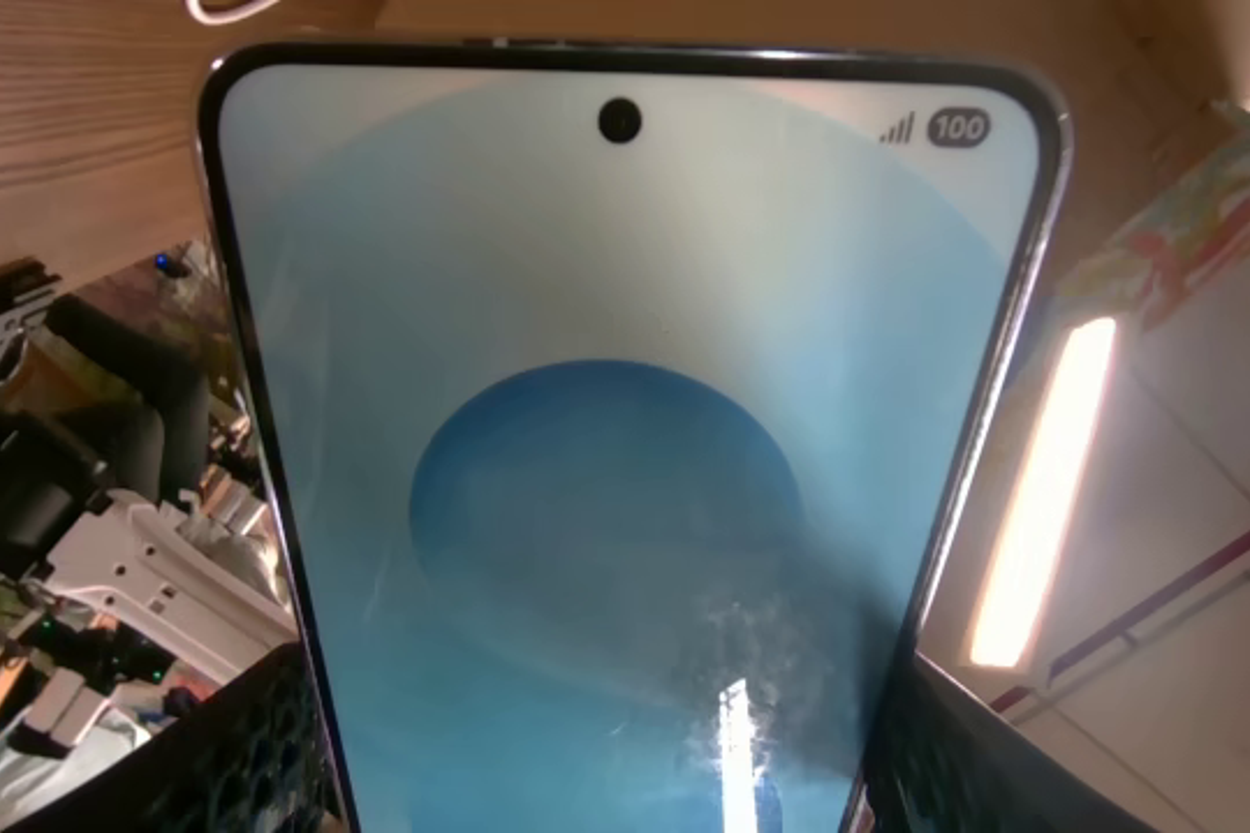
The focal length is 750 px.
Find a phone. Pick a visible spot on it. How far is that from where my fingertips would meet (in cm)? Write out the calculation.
Where the fingertips would meet: at (591, 684), depth ≈ 9.5 cm
Phone: at (630, 274), depth ≈ 6.7 cm
Ahead = object depth - fingertip depth = 6.7 - 9.5 = -2.8 cm
Right of the fingertips ≈ 0.4 cm
Down from the fingertips ≈ -4.7 cm
Total distance = √(ahead² + right² + down²) = √((-2.8)² + 0.4² + (-4.7)²) = 5.5 cm
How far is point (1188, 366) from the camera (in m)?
2.044
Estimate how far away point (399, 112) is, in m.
0.061
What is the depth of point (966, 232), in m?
0.063
